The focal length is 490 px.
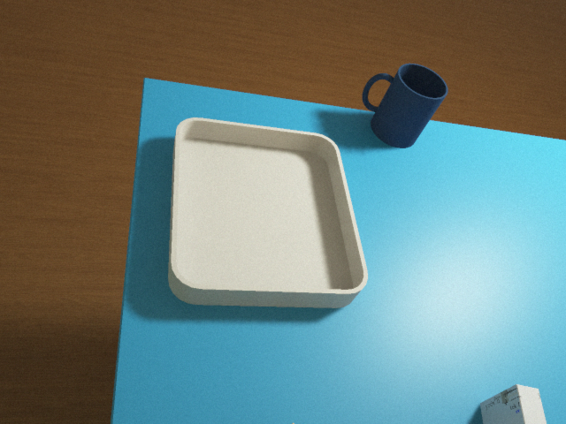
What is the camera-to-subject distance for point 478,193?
0.822m

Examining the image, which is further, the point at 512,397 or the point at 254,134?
the point at 254,134

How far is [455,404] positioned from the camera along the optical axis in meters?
0.577

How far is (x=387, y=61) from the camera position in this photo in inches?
96.73

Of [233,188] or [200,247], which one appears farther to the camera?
[233,188]

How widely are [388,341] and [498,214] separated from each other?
340 mm

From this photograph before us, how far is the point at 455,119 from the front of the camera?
2.308 m

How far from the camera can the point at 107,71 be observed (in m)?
1.864

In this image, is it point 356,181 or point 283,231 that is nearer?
point 283,231

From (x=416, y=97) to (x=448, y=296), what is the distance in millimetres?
307

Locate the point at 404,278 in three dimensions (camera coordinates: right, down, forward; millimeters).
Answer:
(167, 92, 670)

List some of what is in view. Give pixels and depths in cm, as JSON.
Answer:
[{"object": "mug", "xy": [405, 104], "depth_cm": 77.3}, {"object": "tray", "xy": [261, 218], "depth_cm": 66.2}]

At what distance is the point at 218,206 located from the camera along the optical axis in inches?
25.81

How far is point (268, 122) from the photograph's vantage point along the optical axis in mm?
788

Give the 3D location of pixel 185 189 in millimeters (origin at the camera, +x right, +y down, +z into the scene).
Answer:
(-131, -30, 657)

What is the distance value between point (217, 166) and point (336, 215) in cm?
18.4

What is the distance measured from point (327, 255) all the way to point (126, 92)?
1427 millimetres

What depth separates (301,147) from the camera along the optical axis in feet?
2.491
